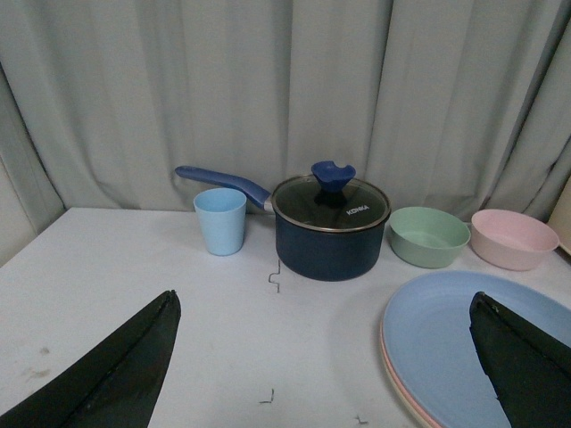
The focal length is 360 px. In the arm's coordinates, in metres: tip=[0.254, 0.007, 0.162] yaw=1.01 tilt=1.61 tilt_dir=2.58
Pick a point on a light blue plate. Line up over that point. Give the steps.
Light blue plate: pixel (431, 351)
Spot straight below the gripper: below the picture
Offset right in the picture ≈ 0.162 m
Offset up in the picture ≈ 0.196 m
Picture right, in the arm's axes = (cos(yaw), sin(yaw)) = (cos(1.01), sin(1.01)) = (0.532, 0.847)
Picture up, in the arm's axes = (-sin(yaw), cos(yaw)) = (-0.847, 0.532)
Move = offset right × picture right + offset up × picture up = 0.162 × (0.532, 0.847) + 0.196 × (-0.847, 0.532) = (-0.080, 0.241) m
New position = tip + move = (0.254, 0.007) + (-0.080, 0.241) = (0.174, 0.248) m
Length of the move = √((-0.080)² + 0.241²) = 0.254 m
Lined up before moving (within 0.02 m)? 0.254 ≥ 0.02, so no
